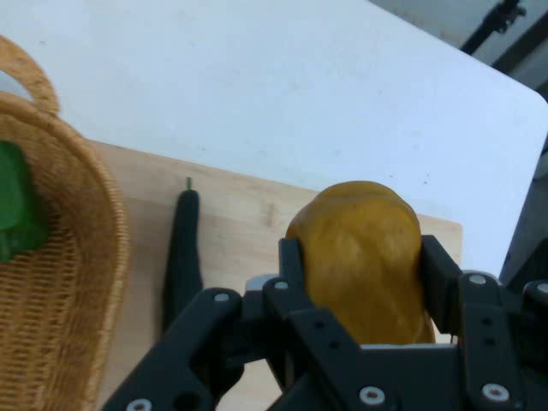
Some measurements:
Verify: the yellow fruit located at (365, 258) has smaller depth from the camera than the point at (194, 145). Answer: yes
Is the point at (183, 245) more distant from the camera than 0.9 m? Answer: no
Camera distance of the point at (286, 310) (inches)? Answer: 5.2
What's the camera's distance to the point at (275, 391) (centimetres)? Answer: 43.1
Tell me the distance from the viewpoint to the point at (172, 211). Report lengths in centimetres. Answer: 46.4
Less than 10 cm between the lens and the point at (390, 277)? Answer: no
